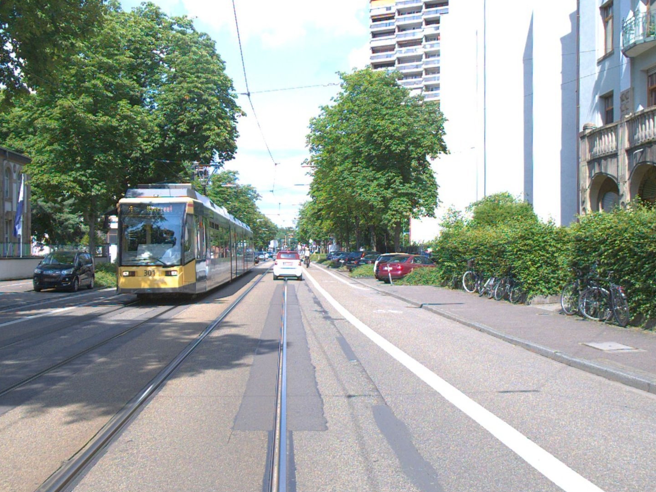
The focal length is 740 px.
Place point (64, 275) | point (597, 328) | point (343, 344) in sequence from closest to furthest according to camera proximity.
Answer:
point (343, 344) → point (597, 328) → point (64, 275)

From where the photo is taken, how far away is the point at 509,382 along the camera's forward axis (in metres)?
8.74

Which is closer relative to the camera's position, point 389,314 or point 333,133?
point 389,314

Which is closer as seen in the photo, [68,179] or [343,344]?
[343,344]

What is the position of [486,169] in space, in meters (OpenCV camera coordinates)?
(9.92, -4.55, 46.72)

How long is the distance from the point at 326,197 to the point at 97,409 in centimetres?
6471

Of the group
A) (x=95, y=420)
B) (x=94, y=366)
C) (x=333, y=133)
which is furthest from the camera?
(x=333, y=133)

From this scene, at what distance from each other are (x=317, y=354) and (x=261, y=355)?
2.83 ft

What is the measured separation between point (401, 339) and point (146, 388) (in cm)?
594

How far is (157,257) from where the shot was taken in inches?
824

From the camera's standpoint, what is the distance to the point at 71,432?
630 centimetres

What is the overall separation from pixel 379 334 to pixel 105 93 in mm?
24336

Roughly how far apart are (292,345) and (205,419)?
215 inches

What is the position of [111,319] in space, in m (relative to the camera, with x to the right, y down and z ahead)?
(-5.05, 1.64, 17.01)

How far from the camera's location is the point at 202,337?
13419 mm

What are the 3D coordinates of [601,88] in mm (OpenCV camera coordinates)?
(10937, -5987, 29991)

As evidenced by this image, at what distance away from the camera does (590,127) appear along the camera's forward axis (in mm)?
30933

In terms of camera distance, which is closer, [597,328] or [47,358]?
[47,358]

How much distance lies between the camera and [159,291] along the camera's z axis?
2056cm

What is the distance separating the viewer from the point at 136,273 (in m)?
20.6

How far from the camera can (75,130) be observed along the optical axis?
1318 inches

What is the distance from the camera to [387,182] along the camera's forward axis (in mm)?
45470

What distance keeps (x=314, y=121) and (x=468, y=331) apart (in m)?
44.8
